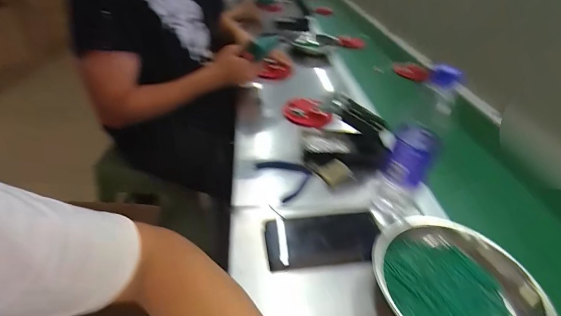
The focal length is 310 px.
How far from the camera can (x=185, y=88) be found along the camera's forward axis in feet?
2.729

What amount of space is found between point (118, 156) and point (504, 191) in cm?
112.9

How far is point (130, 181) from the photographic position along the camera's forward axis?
1150 mm

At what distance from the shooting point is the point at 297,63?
44.78 inches

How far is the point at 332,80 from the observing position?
123.9 centimetres

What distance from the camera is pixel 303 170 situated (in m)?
0.558

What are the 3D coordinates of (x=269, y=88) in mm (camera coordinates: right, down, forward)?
(-42, -278, 1227)

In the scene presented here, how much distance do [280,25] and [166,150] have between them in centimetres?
88.5

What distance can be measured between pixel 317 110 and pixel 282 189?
0.785 ft

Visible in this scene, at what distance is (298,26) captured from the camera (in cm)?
155.6

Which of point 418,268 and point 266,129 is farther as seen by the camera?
point 266,129

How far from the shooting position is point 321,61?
1.123 meters

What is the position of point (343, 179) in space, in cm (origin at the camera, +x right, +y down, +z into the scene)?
(11.2, 3.9, 54.8)

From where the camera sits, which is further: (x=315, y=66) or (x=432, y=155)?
(x=315, y=66)

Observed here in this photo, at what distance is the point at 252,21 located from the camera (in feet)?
5.124

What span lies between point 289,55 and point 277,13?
0.618 metres

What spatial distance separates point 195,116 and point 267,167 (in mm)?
409

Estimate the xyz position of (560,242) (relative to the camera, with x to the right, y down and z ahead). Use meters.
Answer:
(0.401, 0.121, 0.442)

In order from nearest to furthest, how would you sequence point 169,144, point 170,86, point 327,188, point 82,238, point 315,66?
point 82,238 < point 327,188 < point 170,86 < point 169,144 < point 315,66

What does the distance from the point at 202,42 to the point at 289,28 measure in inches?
31.27

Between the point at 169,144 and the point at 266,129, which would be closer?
the point at 266,129

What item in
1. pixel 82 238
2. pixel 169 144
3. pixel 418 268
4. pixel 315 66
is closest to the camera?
pixel 82 238

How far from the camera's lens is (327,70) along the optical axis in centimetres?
117.7
